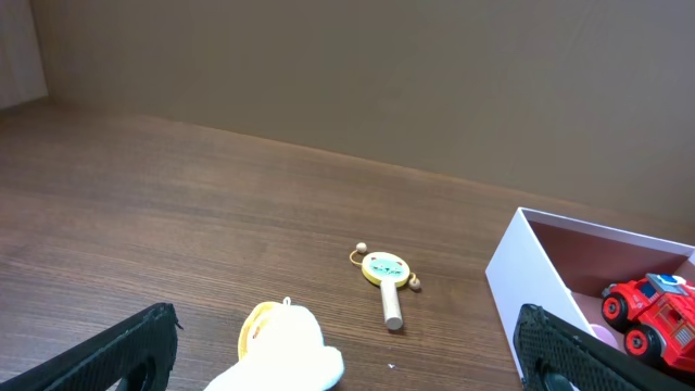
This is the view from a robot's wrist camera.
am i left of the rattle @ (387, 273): yep
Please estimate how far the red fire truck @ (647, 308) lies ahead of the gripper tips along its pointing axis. roughly 7.2 in
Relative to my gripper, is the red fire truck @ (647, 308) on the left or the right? right
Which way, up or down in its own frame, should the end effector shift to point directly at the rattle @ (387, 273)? down
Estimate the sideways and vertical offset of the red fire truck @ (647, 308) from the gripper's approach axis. right by 11.4 in, down by 6.8 in
